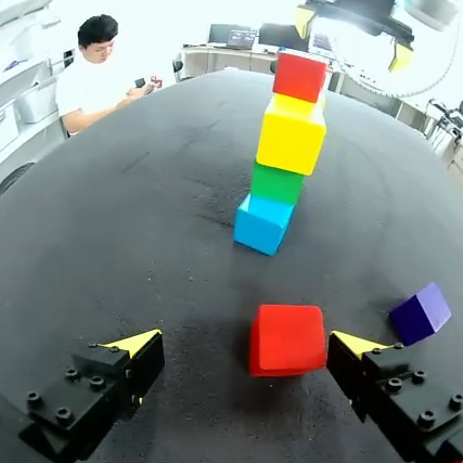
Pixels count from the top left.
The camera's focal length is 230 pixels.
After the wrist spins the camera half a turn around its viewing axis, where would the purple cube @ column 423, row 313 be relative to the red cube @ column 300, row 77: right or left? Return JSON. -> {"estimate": "left"}
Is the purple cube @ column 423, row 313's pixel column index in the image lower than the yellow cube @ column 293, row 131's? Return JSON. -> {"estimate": "no"}
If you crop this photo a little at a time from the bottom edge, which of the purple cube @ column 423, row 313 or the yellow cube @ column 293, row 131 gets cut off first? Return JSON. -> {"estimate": "the purple cube"}
